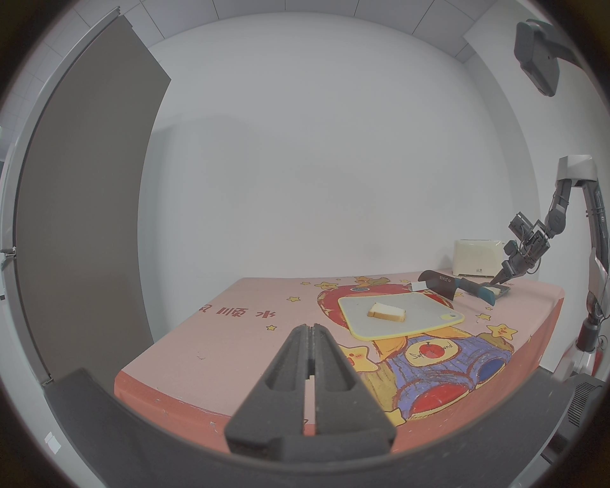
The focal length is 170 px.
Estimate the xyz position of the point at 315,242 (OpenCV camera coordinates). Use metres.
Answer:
(0.046, -0.003, 0.687)

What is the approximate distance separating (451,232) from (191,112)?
1.559 m

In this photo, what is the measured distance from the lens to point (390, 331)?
0.844ft

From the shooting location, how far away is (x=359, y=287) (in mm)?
542

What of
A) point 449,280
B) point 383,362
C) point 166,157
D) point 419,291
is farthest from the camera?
point 166,157

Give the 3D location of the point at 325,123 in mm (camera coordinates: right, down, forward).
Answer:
(101, -559, 664)

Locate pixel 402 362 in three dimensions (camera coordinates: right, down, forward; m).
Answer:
(0.137, 0.165, 0.177)

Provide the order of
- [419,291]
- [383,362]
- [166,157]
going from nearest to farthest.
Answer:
[383,362] → [419,291] → [166,157]

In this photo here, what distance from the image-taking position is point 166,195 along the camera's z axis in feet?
2.105

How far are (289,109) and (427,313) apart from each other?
936mm

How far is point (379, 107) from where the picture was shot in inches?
26.32

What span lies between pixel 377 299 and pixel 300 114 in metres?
0.824

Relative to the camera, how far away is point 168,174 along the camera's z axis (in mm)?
638

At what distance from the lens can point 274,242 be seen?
67.9 centimetres

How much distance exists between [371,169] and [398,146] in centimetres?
22.0

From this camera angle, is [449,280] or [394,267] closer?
[449,280]

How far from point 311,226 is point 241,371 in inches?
22.57

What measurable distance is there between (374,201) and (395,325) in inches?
22.16

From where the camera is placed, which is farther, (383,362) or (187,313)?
(187,313)

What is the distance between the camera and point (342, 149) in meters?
0.674

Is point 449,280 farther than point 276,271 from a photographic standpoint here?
No

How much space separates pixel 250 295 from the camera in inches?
18.41

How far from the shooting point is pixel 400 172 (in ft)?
2.288
